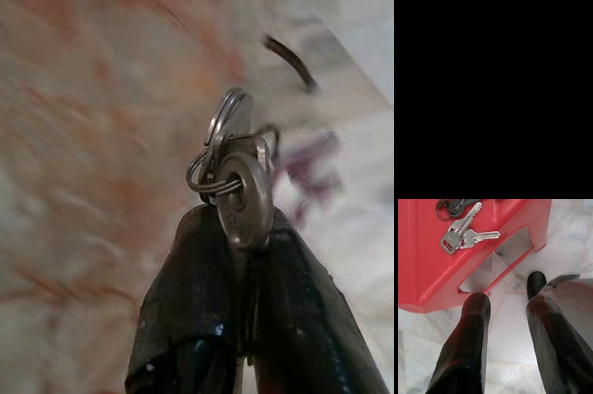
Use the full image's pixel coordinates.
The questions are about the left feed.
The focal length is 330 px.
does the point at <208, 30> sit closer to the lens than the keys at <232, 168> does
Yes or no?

no

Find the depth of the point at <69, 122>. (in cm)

The point at <69, 122> has a depth from the camera of 28.9cm.

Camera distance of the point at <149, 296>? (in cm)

The point at <149, 296> lies at roughly 6.5cm from the camera.

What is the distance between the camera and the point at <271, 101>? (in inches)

The depth of the point at <271, 101> is 31.8in.

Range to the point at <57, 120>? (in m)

The range from the camera to the point at <57, 120> is 0.279m.

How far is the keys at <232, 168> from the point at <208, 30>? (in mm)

In the real scene, the keys at <232, 168> and the point at <208, 30> are separated by 395mm, point to point.

